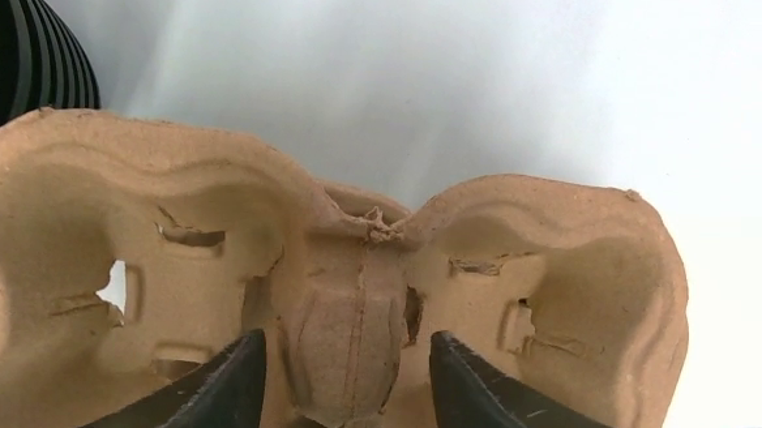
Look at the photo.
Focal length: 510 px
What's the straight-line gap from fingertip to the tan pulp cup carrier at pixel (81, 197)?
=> 3.3 in
